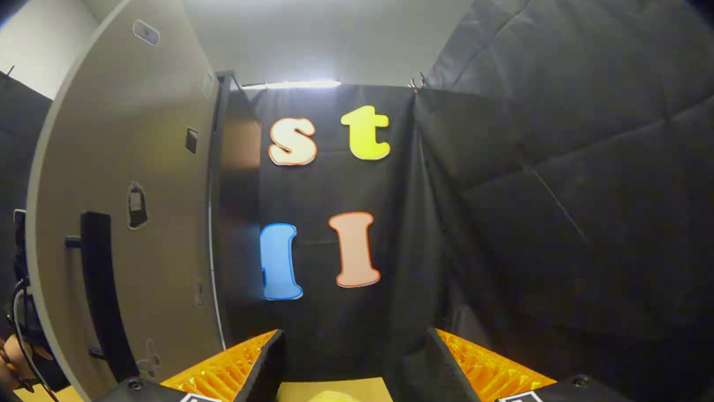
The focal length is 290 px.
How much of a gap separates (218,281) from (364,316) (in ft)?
2.087

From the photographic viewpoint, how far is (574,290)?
1.144ft

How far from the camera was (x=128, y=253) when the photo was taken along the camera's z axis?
0.200 meters

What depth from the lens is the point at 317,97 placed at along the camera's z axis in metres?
1.065

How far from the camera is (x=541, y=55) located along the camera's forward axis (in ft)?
1.215

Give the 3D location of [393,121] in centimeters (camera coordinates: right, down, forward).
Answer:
(14.4, -35.8, 107.3)

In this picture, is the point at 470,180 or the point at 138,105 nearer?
the point at 138,105

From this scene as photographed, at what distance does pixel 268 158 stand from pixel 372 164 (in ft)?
1.254

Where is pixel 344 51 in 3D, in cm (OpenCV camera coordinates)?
(-5.7, -80.2, 116.2)

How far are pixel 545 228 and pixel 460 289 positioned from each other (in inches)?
17.69

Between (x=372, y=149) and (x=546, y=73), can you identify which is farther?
(x=372, y=149)

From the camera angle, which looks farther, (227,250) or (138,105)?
(227,250)

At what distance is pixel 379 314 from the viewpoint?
0.902 m

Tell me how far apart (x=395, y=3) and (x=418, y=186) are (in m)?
1.223

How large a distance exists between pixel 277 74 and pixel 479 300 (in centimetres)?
124.0

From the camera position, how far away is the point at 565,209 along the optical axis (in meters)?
0.379

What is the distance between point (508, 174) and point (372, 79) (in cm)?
83.9

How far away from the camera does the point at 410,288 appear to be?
90.7cm

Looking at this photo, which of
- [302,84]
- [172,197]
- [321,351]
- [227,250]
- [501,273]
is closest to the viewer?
[172,197]

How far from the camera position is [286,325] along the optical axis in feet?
2.803

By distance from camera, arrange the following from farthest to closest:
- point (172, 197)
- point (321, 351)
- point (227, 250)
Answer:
1. point (321, 351)
2. point (227, 250)
3. point (172, 197)

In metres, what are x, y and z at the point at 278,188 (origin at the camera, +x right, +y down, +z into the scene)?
(-0.275, -0.053, 0.958)

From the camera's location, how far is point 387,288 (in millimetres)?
926
